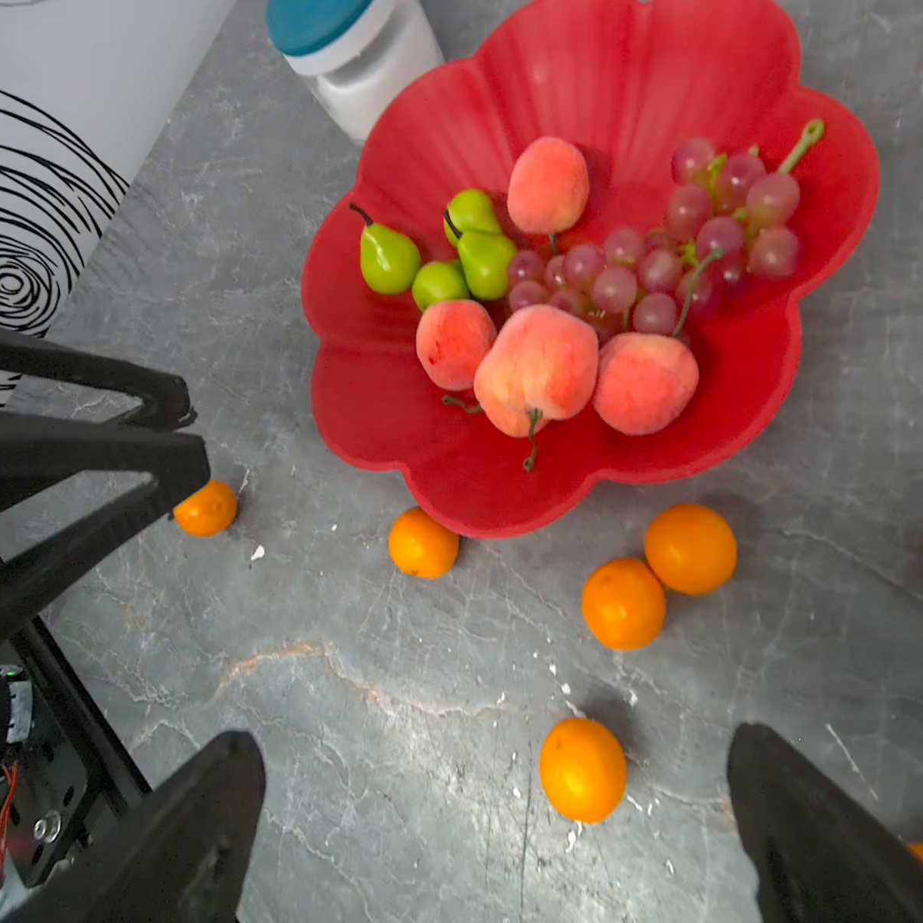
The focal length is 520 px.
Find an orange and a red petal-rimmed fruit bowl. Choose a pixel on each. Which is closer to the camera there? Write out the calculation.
Orange: pixel (584, 771), depth: about 18.3 cm
Red petal-rimmed fruit bowl: pixel (611, 71), depth: about 25.8 cm
Compare the depths: 18.3 < 25.8
Answer: orange
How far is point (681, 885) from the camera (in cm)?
18.7
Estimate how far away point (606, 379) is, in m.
0.195
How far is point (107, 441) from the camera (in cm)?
13.9
